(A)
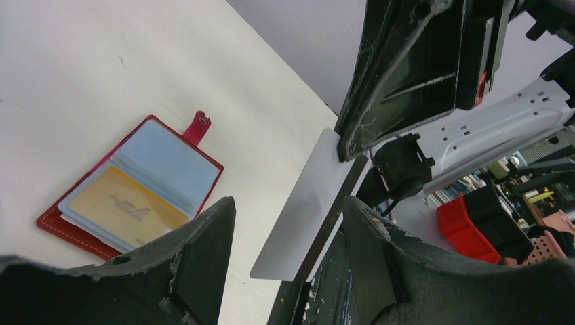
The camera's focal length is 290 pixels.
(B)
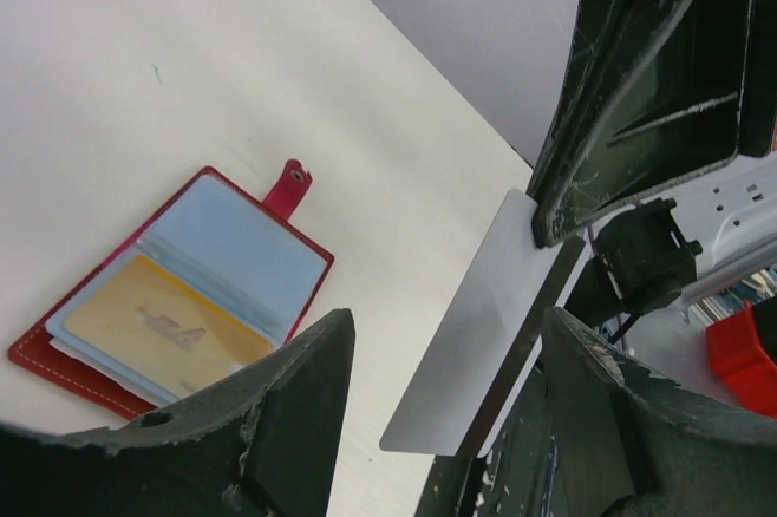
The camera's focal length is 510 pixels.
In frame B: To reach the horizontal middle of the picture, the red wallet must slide right.
